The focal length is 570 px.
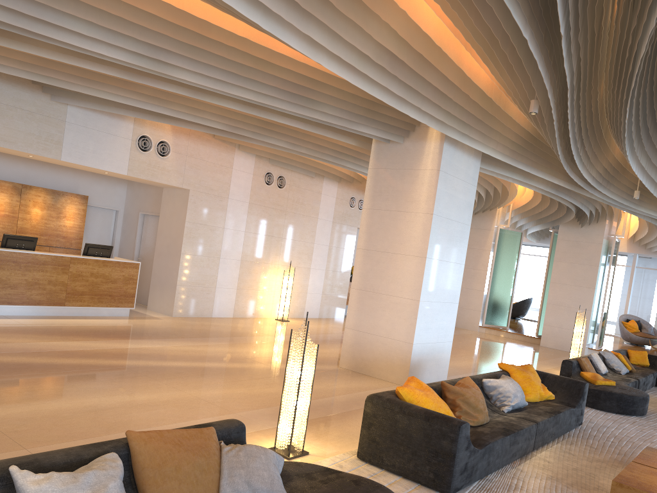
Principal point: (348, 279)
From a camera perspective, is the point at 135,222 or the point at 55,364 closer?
the point at 55,364

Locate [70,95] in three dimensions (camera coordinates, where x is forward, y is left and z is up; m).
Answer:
(9.10, 4.44, 2.93)

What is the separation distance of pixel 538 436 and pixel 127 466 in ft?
14.2

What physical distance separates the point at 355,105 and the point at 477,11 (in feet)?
10.5

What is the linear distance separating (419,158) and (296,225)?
6.26 metres

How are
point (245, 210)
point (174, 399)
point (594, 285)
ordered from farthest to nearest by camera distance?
point (594, 285), point (245, 210), point (174, 399)

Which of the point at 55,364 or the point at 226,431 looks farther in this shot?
the point at 55,364

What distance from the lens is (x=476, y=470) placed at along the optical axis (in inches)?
183

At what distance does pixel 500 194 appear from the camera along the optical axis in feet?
48.8

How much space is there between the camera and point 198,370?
732 cm

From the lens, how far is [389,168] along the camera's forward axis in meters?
8.57

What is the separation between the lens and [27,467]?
8.31 feet

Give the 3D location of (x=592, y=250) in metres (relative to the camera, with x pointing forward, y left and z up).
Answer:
(15.86, -6.81, 0.80)

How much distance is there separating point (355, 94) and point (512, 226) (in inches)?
626

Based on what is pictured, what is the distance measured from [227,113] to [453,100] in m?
3.89

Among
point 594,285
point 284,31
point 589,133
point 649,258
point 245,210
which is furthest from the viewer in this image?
point 649,258

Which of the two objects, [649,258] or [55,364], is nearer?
[55,364]

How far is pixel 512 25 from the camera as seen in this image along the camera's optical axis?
14.6 feet

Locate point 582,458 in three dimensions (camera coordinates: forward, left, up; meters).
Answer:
(5.90, -2.43, -1.85)

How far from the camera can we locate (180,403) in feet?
18.9

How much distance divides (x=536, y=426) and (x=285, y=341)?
18.7ft

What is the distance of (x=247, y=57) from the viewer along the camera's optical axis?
6.62 m

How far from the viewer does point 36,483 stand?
2.36 m
